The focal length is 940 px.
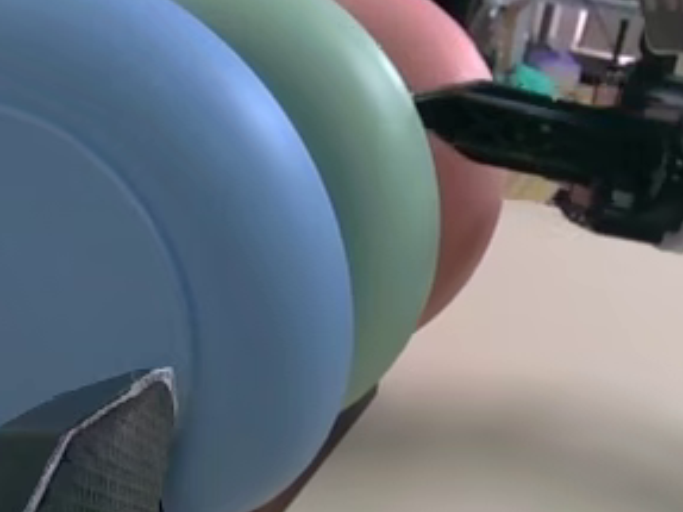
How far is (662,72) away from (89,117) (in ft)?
0.743

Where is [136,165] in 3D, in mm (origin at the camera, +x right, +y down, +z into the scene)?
(-51, -22, 237)

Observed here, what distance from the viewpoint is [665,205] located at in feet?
1.147

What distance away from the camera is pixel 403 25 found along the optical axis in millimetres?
389

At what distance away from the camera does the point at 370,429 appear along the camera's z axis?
0.429 metres

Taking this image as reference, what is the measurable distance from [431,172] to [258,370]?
0.335 feet

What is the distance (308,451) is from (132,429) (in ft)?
0.596

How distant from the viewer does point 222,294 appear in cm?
24.3

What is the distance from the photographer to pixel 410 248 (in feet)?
0.997

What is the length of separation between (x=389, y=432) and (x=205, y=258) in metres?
0.211

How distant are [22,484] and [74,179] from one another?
0.596 ft

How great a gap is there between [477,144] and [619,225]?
64 mm

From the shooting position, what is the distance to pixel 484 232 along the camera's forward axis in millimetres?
390

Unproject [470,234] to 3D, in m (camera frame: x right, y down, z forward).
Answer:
(0.052, -0.008, 0.383)

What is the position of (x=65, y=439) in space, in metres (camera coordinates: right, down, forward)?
(-0.022, 0.015, 0.075)

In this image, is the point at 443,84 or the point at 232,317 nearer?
the point at 232,317

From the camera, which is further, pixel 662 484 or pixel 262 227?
pixel 662 484

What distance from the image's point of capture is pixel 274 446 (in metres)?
0.256

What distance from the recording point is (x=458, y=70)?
389mm

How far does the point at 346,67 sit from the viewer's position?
298mm
